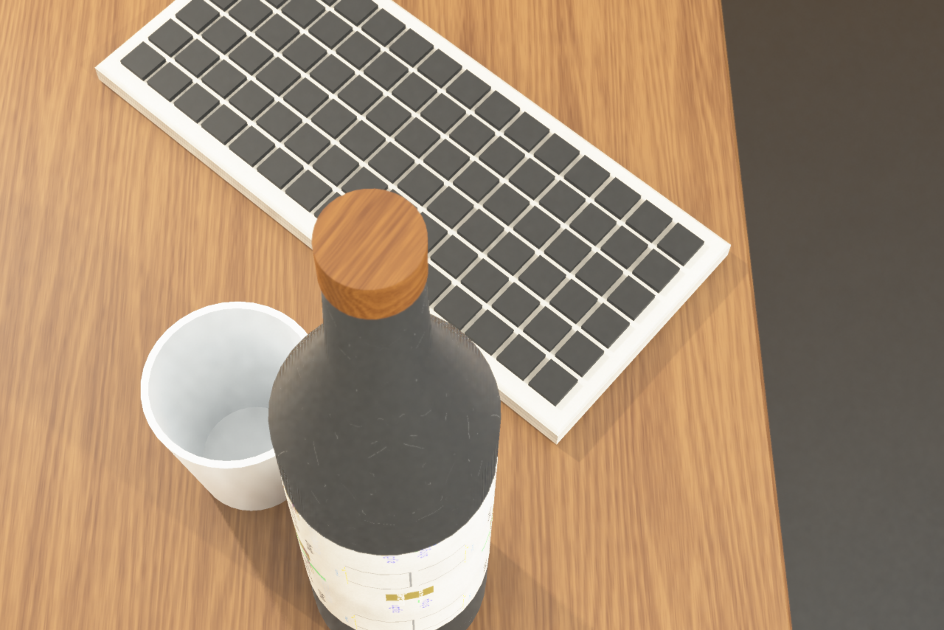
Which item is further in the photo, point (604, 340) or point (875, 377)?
point (875, 377)

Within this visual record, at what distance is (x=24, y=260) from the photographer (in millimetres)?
729

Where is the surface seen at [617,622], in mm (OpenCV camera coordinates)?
(63, 132, 656)

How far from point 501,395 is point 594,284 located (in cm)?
6.9

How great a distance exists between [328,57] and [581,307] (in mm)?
185

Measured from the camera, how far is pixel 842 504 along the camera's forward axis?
1581 mm

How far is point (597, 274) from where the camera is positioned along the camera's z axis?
711 millimetres

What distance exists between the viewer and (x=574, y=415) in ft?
2.245

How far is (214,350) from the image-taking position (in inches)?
25.50

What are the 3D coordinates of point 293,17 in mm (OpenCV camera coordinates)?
(-91, -151, 774)

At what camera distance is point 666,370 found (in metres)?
0.709

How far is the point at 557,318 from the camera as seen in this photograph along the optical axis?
2.299 ft

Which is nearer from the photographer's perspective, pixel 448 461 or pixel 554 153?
pixel 448 461

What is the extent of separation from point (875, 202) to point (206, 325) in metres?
1.257

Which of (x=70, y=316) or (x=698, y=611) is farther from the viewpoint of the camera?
(x=70, y=316)

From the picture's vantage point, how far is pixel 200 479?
0.639 metres

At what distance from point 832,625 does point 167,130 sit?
1.009m
